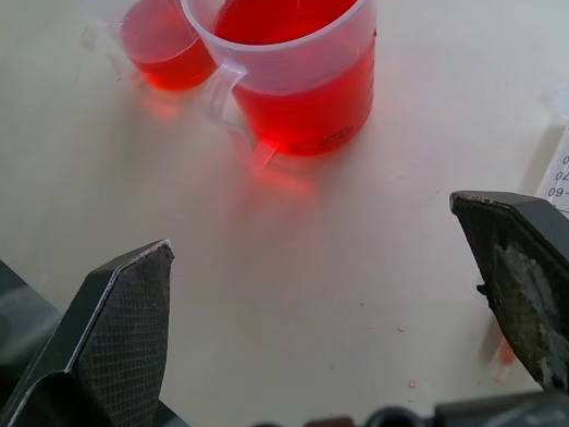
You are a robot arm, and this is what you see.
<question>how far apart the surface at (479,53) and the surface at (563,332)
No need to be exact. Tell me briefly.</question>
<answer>Looks like 9 inches.</answer>
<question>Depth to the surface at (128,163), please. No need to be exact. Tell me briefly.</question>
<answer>The camera is 11 inches from the surface at (128,163).</answer>
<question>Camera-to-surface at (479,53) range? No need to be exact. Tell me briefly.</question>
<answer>That's 10 inches.</answer>
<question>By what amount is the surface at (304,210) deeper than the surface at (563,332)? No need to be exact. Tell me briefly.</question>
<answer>Depth difference is 7 inches.</answer>
